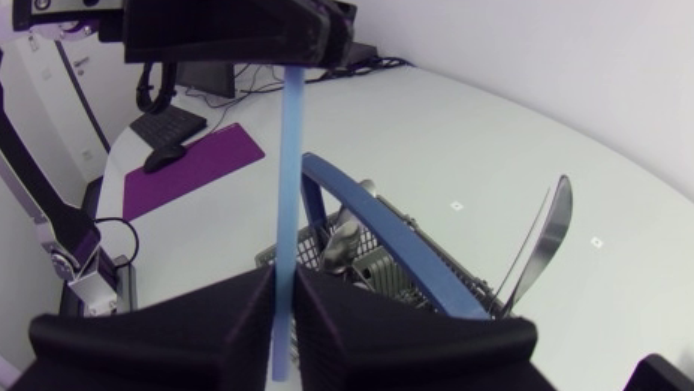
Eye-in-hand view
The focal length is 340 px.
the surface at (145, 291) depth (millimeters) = 456
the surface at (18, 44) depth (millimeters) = 1516
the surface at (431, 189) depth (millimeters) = 547
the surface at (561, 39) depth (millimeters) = 545
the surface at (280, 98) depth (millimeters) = 991
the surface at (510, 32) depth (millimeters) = 648
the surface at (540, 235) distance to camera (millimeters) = 184
